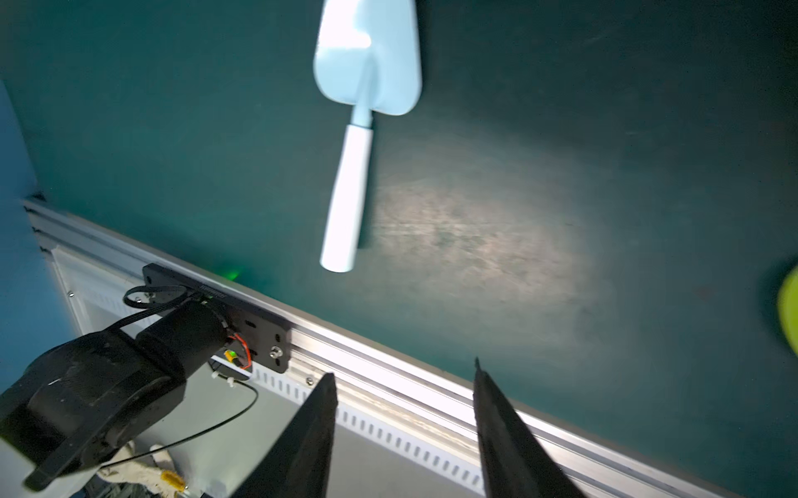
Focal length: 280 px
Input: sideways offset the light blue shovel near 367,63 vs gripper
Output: 2.6 cm to the left, more or less.
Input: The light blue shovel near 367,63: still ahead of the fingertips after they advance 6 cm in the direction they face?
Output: Yep.
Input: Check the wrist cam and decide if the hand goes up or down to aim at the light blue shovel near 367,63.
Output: The answer is up.
